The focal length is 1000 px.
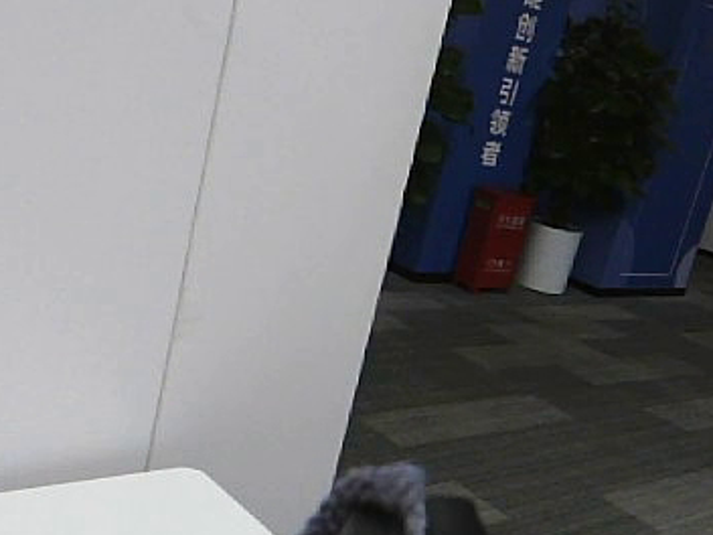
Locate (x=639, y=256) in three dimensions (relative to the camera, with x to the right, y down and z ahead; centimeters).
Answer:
(179.9, -7.1, 629.8)

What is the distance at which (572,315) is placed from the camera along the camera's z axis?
17.963ft

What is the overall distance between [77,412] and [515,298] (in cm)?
448.0

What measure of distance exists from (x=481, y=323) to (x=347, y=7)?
12.169 ft

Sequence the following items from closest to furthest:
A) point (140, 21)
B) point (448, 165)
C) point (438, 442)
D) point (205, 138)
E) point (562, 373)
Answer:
point (140, 21) < point (205, 138) < point (438, 442) < point (562, 373) < point (448, 165)

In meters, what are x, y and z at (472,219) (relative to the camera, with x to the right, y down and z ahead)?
(0.666, -0.272, 5.691)

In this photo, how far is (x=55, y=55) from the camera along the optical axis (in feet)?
3.757

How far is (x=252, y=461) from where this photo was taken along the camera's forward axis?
1.536m

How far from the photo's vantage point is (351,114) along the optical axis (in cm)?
148.2

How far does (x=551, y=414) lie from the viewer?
3955mm

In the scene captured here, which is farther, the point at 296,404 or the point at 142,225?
the point at 296,404

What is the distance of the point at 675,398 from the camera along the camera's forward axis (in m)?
4.453

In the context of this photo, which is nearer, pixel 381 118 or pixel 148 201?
pixel 148 201

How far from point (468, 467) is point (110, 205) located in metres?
2.315

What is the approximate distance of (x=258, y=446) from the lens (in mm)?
1537

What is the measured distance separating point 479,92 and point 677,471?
8.454 ft

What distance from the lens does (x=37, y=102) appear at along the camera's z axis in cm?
114.4

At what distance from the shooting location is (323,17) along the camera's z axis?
4.578 ft

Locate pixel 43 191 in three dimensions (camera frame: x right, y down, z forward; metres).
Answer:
(-0.357, -0.086, 1.173)

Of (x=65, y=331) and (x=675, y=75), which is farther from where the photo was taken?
(x=675, y=75)

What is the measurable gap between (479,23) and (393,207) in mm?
3985

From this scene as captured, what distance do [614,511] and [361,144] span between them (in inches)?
83.33

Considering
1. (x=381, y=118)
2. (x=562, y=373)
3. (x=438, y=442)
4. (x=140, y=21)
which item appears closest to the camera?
(x=140, y=21)
